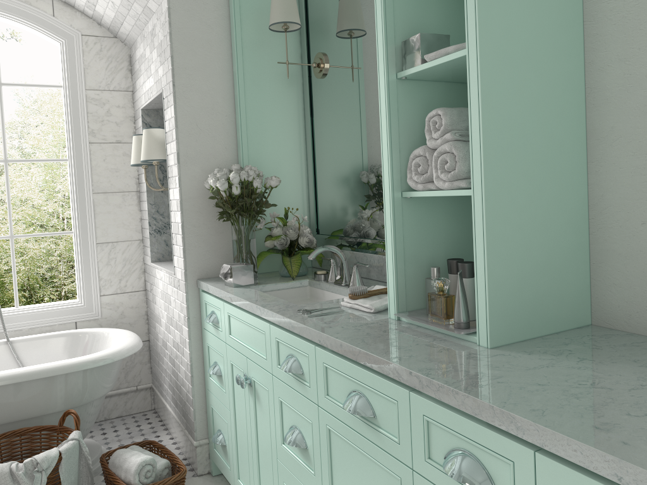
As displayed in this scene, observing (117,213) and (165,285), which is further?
(117,213)

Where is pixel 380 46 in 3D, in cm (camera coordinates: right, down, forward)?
(20, -60, 196)

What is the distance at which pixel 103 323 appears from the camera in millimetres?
4111

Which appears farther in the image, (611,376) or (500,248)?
(500,248)

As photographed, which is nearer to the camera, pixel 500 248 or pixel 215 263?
pixel 500 248

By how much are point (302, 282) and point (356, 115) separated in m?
0.94

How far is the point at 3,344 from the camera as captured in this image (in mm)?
3569

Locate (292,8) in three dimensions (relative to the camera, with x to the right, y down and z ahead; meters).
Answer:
(-0.17, -1.15, 3.07)

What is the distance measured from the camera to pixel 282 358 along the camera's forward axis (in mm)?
2204

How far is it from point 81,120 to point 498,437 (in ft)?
12.2

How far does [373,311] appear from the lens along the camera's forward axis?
2.10m

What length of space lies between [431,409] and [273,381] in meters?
1.04

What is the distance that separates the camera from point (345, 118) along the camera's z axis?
9.96 feet

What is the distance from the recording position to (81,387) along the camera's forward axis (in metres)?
3.12

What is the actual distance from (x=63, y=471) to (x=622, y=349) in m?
2.35

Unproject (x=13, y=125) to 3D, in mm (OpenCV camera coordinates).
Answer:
(-4575, -1383, 8264)

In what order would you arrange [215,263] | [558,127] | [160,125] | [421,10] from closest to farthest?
[558,127]
[421,10]
[215,263]
[160,125]

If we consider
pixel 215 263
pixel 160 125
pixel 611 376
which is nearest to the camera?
pixel 611 376

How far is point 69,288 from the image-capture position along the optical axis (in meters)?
8.66

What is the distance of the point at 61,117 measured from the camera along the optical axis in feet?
28.1

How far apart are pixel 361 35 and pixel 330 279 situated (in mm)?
1253

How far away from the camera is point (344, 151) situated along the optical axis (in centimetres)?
307

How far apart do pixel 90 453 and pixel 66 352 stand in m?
0.69
